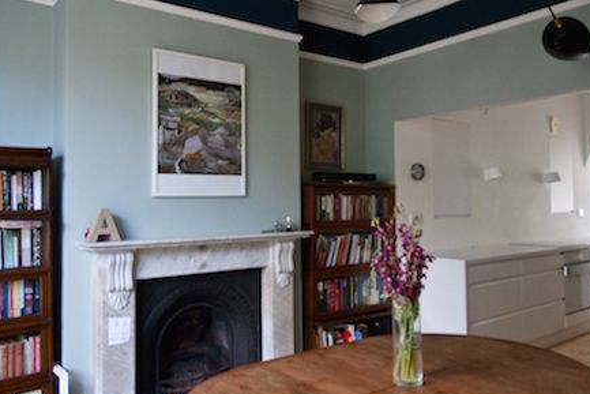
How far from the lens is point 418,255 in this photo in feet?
5.36

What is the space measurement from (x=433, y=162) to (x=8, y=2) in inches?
138

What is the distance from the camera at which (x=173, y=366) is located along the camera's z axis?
3246 millimetres

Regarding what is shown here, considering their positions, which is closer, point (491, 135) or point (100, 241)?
point (100, 241)

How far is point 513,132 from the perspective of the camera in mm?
5376

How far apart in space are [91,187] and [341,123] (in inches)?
88.7

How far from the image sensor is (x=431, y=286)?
4.31 meters

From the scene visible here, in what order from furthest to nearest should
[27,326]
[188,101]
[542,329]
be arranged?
1. [542,329]
2. [188,101]
3. [27,326]

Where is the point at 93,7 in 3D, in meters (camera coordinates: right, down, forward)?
(-1.15, -1.08, 2.85)

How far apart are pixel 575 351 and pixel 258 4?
4171mm

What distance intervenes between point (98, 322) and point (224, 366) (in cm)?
97

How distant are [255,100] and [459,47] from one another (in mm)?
1627

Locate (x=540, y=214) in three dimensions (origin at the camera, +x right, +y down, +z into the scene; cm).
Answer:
(281, 20, 572)

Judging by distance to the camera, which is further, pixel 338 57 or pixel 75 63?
pixel 338 57

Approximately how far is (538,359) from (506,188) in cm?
376

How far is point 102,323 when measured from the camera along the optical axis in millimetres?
2794

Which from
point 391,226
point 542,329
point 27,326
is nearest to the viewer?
point 391,226

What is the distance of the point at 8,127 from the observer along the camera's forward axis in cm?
287

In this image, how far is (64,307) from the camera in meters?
2.83

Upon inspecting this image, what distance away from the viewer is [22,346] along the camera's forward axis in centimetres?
264

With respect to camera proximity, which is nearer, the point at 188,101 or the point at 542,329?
the point at 188,101

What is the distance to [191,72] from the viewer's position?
319 cm

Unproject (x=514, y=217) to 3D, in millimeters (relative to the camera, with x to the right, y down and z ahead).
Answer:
(2381, 215, 5426)
